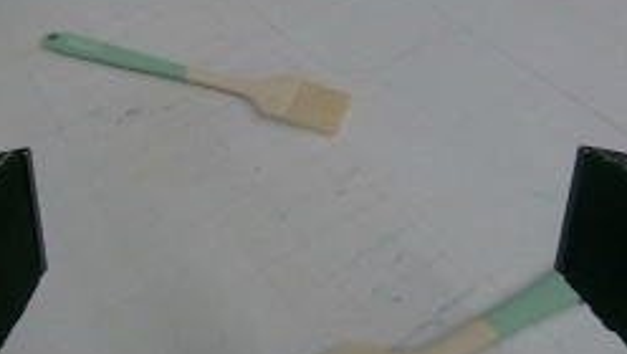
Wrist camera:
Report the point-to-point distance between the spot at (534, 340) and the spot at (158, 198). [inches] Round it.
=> 7
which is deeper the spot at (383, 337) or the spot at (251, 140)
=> spot at (251, 140)
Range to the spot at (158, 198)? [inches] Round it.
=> 11
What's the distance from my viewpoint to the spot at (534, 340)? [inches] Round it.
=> 9
